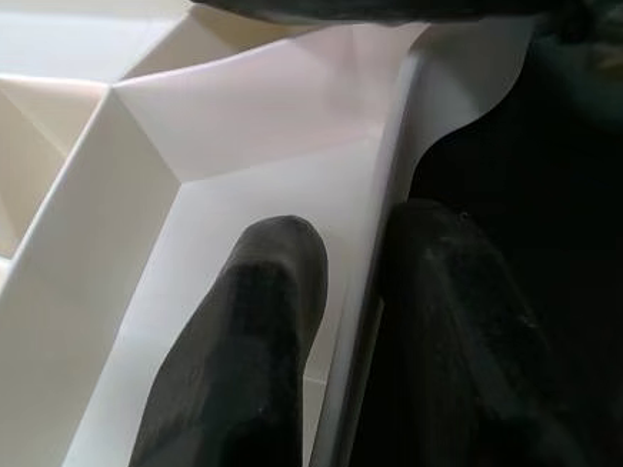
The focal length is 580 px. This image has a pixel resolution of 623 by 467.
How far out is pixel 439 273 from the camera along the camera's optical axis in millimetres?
71

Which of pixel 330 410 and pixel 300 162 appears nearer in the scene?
pixel 330 410

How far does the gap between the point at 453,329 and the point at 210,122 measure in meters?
0.09

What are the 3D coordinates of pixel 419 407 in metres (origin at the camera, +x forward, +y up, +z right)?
(0.073, -0.021, 0.013)

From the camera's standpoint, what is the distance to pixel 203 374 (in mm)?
62

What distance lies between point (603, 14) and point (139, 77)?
0.09 metres

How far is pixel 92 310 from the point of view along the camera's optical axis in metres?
0.12

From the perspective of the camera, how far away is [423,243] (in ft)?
0.25

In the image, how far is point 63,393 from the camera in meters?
0.12

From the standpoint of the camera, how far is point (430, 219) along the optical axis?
3.21 inches

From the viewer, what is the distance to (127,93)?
0.414 ft

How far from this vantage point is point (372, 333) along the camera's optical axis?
0.09 metres

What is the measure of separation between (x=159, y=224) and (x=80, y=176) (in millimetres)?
27

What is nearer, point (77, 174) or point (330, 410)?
point (330, 410)

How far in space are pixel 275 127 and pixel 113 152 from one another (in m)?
0.04

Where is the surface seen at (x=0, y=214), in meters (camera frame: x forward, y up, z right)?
(0.130, 0.004, -0.070)

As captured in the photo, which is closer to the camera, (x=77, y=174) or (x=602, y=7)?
(x=602, y=7)

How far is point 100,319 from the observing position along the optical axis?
12.7 cm

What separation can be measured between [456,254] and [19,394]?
8.4 centimetres

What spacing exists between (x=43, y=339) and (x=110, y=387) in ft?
0.07

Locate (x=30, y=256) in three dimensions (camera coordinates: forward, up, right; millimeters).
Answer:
(110, -4, -53)
